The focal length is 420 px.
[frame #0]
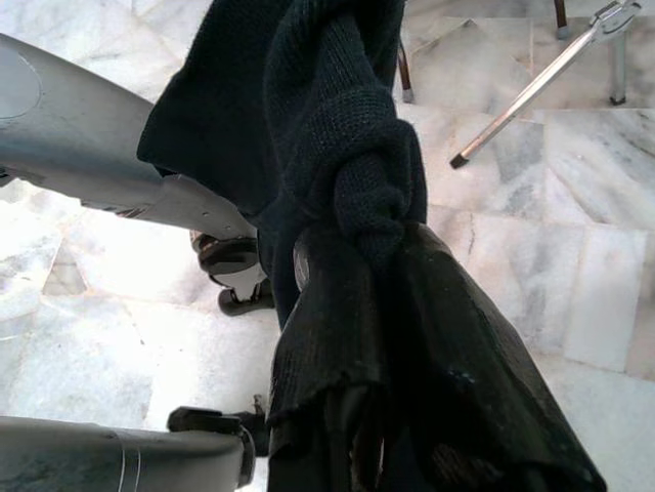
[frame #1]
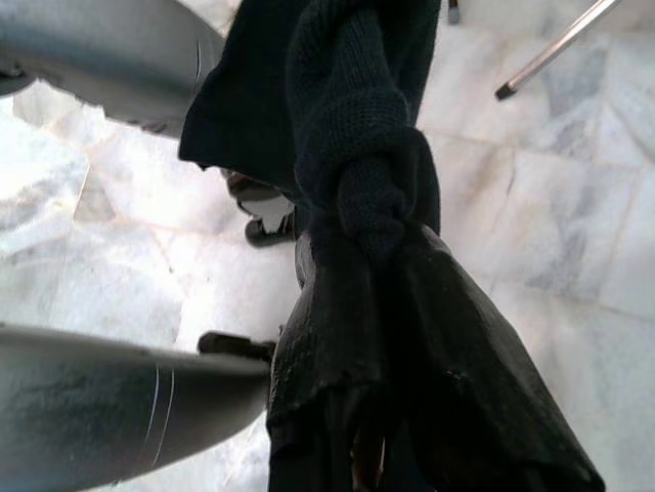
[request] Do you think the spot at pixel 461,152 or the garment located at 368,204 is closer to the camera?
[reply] the garment located at 368,204
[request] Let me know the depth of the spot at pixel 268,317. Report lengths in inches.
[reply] 30.7 inches
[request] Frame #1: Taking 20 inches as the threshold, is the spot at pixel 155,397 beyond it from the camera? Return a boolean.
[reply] false
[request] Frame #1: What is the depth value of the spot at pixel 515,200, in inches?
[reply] 31.7 inches
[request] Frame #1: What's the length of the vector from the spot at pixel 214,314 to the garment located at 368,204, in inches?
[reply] 30.4 inches
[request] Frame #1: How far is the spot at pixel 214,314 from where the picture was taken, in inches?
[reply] 31.5 inches
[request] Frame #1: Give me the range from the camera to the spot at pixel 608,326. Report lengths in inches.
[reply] 29.1 inches
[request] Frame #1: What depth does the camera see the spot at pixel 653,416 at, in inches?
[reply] 27.6 inches
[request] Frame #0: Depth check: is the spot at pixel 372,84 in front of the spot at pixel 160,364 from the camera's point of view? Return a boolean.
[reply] true
